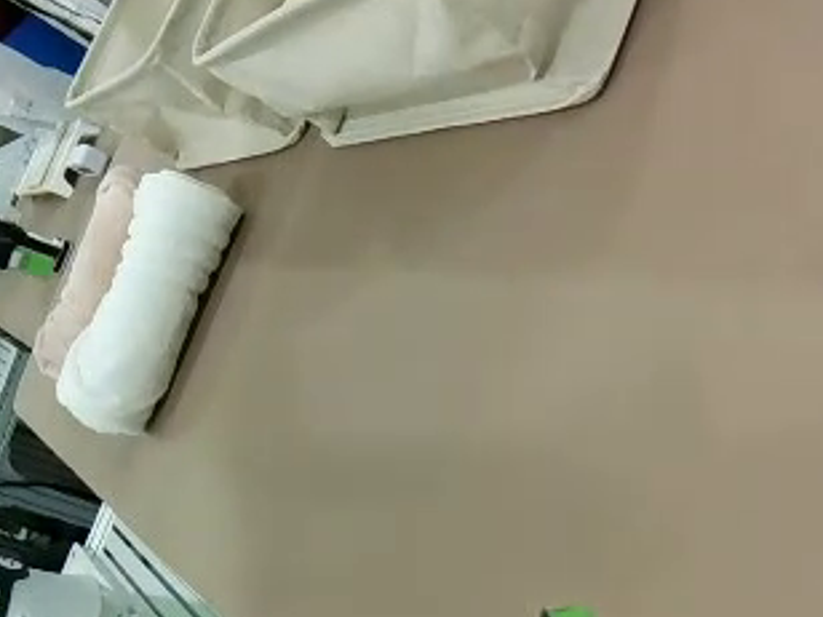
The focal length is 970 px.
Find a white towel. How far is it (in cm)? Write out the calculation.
Pixel: (121, 361)
Edges: (92, 429), (197, 183)
Apparent size = √((197 - 92)² + (429 - 183)²) = 267 px
True size ≈ 20.7 cm
Depth = focal length × true size / apparent size = 970 × 20.7 / 267 = 75.2 cm
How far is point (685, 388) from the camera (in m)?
0.336
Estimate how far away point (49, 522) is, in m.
2.024
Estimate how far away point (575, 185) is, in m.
0.432
